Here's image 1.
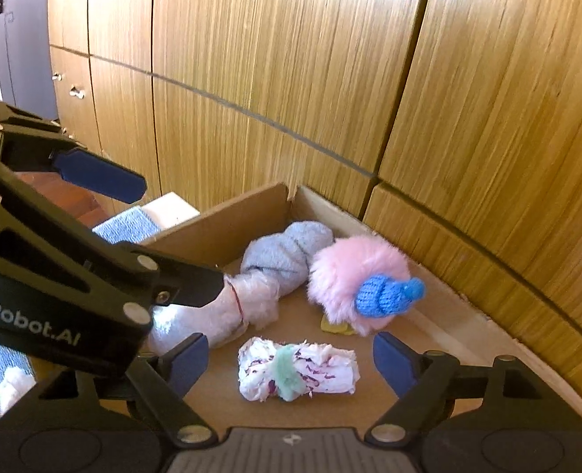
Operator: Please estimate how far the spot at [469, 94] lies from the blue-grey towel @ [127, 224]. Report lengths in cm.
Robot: 25.6cm
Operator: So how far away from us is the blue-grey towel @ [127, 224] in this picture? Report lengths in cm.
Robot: 24.3cm
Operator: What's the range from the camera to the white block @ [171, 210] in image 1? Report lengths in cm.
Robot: 26.1cm
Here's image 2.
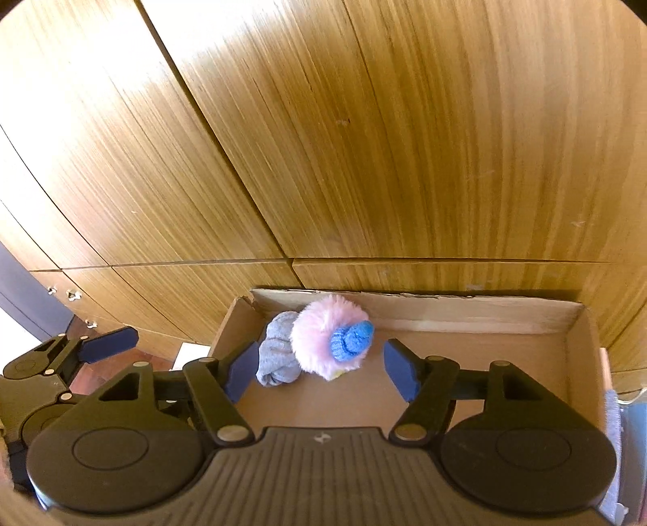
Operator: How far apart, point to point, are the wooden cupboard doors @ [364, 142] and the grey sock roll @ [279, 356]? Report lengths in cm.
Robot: 15.9cm
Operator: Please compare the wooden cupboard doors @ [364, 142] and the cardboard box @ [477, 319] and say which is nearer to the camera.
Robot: the wooden cupboard doors
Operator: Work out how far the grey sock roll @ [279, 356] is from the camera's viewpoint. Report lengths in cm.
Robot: 21.6cm
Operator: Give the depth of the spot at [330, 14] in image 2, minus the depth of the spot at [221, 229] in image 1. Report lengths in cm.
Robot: -12.7cm
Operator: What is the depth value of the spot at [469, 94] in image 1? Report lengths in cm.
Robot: 14.6cm
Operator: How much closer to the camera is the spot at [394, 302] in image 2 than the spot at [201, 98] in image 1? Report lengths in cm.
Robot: 4.8cm
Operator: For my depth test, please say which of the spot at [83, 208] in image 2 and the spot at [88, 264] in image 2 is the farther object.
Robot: the spot at [88, 264] in image 2
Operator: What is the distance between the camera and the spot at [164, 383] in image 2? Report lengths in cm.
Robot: 7.5cm
